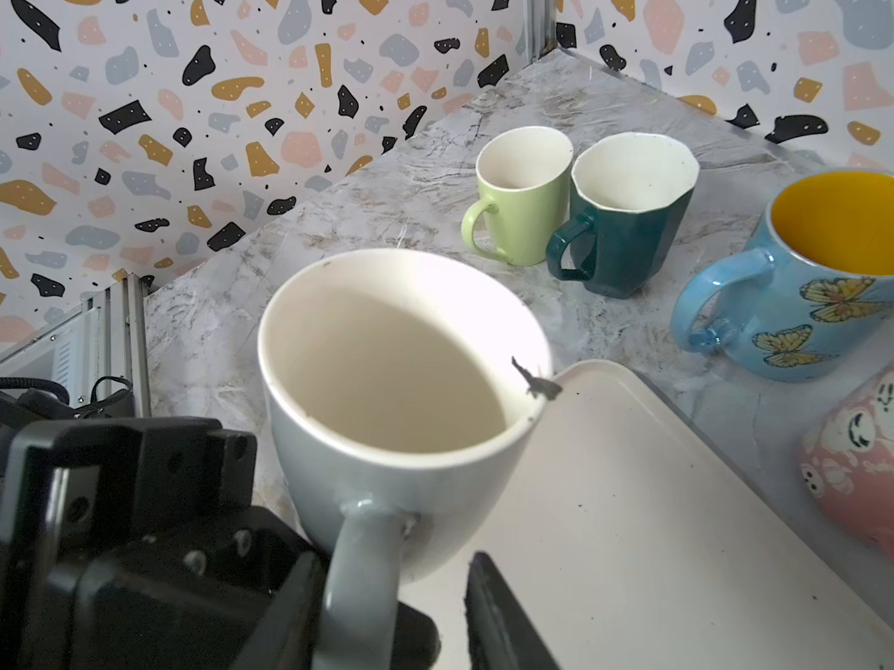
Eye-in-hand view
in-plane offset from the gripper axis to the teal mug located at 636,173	0.20 m to the right; 0.05 m up
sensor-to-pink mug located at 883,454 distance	0.21 m
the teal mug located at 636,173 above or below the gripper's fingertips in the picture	above
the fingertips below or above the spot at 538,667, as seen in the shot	above
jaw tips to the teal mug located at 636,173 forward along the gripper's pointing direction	0.30 m
